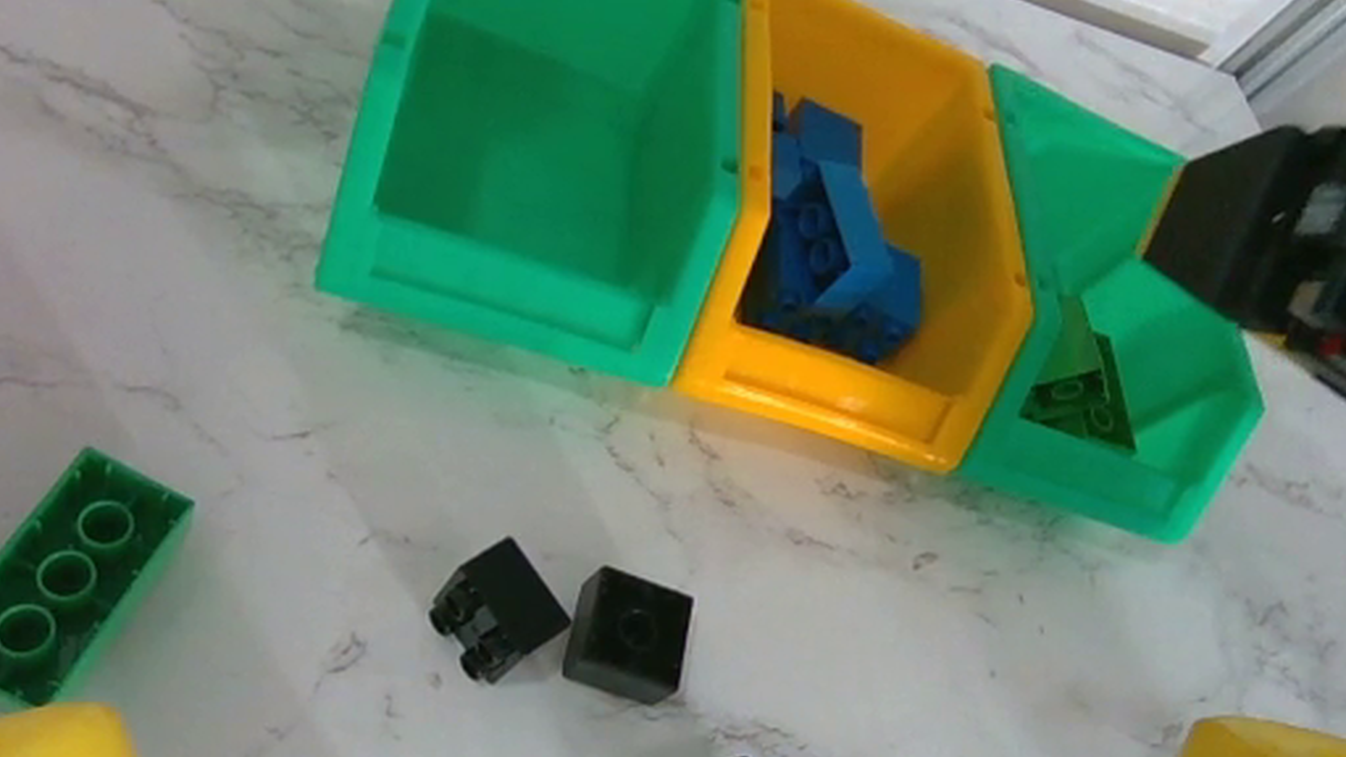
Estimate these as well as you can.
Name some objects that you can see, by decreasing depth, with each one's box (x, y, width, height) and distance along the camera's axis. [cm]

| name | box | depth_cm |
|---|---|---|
| green plastic bin | [960, 66, 302, 475] | 48.5 |
| green toy brick | [1036, 297, 66, 92] | 45.3 |
| blue toy brick | [789, 100, 73, 71] | 44.5 |
| blue toy brick | [770, 131, 34, 74] | 42.0 |
| blue toy brick | [828, 305, 55, 60] | 41.5 |
| blue toy brick | [870, 247, 53, 103] | 41.2 |
| blue toy brick | [744, 221, 71, 110] | 39.5 |
| blue toy brick | [781, 189, 68, 116] | 39.1 |
| blue toy brick | [815, 160, 79, 155] | 37.3 |
| black toy brick | [563, 568, 131, 136] | 31.1 |
| black toy brick | [429, 536, 141, 147] | 28.8 |

